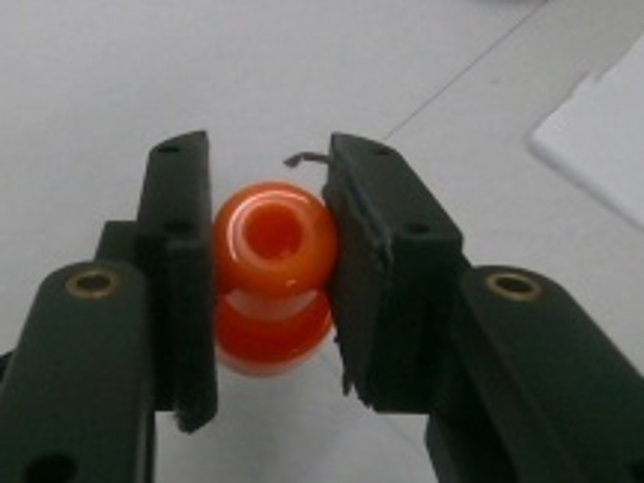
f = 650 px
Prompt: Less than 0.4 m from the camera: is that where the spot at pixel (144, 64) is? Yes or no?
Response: yes

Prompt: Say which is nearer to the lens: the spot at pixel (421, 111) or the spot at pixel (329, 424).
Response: the spot at pixel (329, 424)

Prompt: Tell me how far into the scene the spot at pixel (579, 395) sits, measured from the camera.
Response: 0.065 m

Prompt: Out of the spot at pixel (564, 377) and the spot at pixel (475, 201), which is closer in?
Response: the spot at pixel (564, 377)

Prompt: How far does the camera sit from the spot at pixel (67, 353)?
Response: 0.063 m

